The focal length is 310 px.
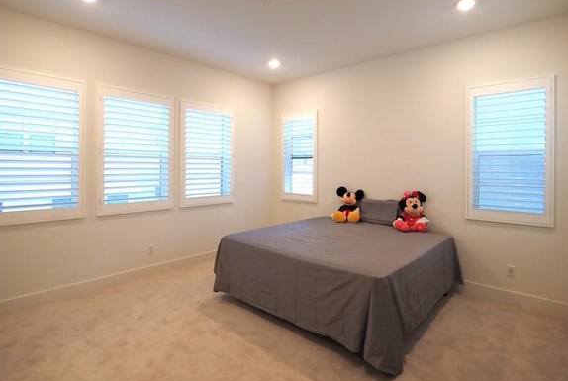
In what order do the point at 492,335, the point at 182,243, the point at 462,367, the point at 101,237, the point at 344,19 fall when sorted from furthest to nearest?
the point at 182,243, the point at 101,237, the point at 344,19, the point at 492,335, the point at 462,367

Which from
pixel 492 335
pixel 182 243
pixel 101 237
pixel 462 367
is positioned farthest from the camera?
pixel 182 243

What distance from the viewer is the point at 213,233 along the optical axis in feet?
14.6

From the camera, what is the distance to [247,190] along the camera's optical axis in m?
4.89

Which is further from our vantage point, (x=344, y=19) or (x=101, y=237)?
(x=101, y=237)

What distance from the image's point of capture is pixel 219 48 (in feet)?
12.0

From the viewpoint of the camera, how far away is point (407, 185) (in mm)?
3638

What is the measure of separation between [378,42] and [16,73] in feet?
11.6

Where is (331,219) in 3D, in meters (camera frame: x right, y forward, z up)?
(0.65, 4.11, -0.39)

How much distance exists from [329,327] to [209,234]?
2.65m

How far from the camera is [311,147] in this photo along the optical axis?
15.3 ft

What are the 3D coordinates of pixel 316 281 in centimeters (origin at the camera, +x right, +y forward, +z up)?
(24, 226, -67)

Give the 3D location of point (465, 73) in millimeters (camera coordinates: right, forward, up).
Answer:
(1910, 3191, 1225)

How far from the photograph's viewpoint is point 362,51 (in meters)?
3.66

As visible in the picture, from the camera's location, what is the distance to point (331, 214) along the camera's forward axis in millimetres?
4426

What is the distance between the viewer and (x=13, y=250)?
9.46 ft

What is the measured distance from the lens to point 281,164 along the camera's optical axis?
16.7 ft

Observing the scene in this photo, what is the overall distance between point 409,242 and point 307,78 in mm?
2997

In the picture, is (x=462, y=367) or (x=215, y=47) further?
(x=215, y=47)

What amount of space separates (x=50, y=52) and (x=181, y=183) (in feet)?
6.01

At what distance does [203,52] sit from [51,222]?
8.12 ft

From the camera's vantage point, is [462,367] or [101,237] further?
[101,237]

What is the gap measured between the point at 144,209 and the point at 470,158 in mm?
3676
